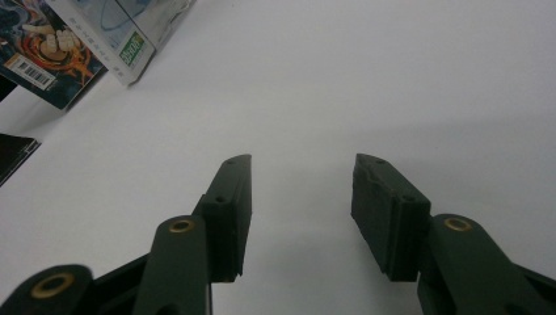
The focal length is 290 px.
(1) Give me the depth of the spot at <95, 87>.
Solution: Depth: 0.345 m.
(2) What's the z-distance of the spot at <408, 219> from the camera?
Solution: Depth: 0.068 m.
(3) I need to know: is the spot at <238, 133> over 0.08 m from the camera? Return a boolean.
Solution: True
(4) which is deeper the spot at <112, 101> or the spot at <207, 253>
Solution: The more distant is the spot at <112, 101>.
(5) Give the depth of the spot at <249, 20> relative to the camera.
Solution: It's about 0.275 m away.
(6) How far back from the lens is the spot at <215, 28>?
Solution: Approximately 0.298 m.
